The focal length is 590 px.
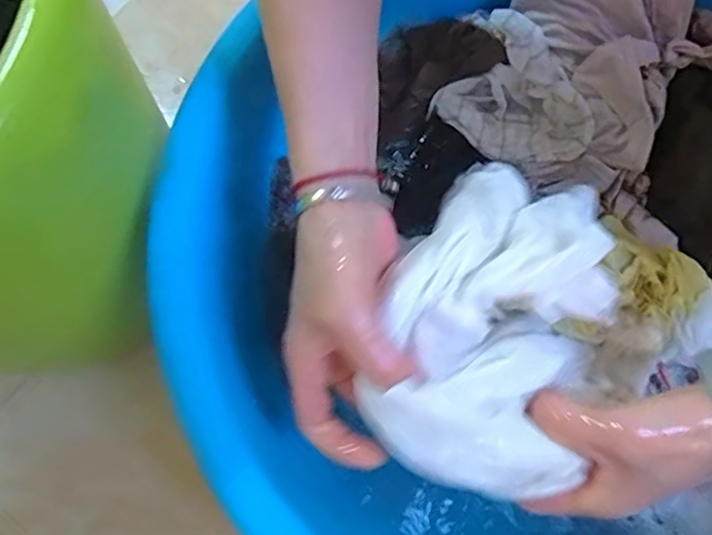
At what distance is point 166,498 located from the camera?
46.0 centimetres

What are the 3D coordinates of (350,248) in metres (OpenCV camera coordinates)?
(-0.003, -0.010, 0.286)

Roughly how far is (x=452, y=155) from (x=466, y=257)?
167 millimetres

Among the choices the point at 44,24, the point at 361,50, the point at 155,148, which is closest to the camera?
the point at 44,24

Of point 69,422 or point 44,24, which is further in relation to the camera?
point 69,422

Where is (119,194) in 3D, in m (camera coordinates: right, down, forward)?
(-0.136, -0.042, 0.335)

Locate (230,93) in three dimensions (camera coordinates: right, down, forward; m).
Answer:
(-0.079, -0.109, 0.367)

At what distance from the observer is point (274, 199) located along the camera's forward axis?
444 millimetres

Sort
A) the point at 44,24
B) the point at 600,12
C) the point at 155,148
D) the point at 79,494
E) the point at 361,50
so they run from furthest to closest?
the point at 79,494 → the point at 600,12 → the point at 155,148 → the point at 361,50 → the point at 44,24

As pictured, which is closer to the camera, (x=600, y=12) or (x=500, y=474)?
(x=500, y=474)

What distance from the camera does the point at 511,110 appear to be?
44.4 centimetres

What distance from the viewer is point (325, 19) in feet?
0.970

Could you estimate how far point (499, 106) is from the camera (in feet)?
1.412

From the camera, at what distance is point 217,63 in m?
0.369

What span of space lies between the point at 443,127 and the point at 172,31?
300mm

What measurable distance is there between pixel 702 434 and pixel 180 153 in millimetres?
315

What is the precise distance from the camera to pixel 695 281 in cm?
37.1

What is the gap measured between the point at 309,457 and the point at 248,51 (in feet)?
0.853

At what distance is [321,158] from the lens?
289 millimetres

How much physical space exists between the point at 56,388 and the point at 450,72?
0.392 m

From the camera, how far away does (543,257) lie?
0.306 m

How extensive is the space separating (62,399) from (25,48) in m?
0.326
